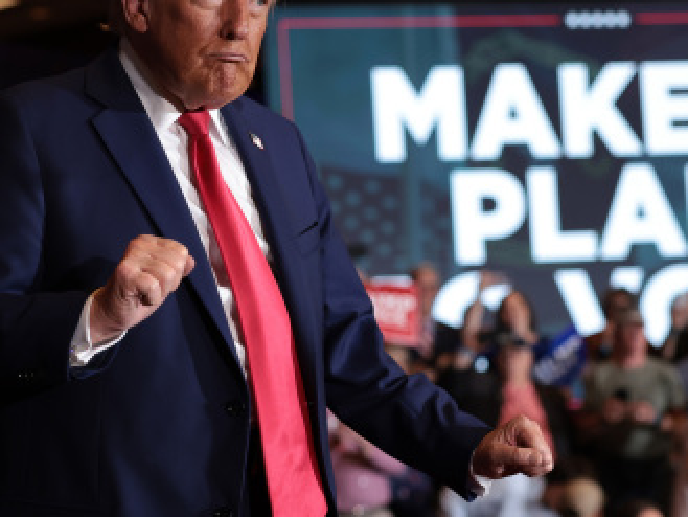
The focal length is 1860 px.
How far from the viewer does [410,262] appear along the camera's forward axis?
1114 cm

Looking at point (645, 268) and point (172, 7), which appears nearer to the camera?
point (172, 7)

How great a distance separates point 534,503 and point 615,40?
16.1 feet

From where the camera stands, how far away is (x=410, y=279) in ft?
34.3

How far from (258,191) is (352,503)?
17.6 ft

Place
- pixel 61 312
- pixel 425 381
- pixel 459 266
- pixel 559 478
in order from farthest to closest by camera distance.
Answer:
pixel 459 266 > pixel 559 478 > pixel 425 381 > pixel 61 312

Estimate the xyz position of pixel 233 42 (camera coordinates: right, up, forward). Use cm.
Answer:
(-12, 24, 206)

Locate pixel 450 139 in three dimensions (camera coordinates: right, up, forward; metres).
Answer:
(0.65, 0.72, 11.32)

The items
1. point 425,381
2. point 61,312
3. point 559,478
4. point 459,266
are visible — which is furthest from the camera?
point 459,266

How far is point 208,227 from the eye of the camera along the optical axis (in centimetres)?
209

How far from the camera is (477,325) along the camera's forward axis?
364 inches

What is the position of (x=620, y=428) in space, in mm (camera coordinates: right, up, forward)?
(1136, -697, 7671)

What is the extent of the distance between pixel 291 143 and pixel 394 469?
17.7 ft

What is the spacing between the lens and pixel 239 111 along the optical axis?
88.7 inches

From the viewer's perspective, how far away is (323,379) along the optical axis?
84.6 inches

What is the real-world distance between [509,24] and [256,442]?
32.0 feet

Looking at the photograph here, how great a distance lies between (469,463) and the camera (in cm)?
208

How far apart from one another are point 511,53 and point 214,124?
372 inches

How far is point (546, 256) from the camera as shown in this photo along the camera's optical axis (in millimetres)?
11284

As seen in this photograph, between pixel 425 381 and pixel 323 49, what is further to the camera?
pixel 323 49

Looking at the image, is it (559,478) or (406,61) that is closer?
(559,478)

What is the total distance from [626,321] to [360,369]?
5.96 metres

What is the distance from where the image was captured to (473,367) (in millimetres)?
7932
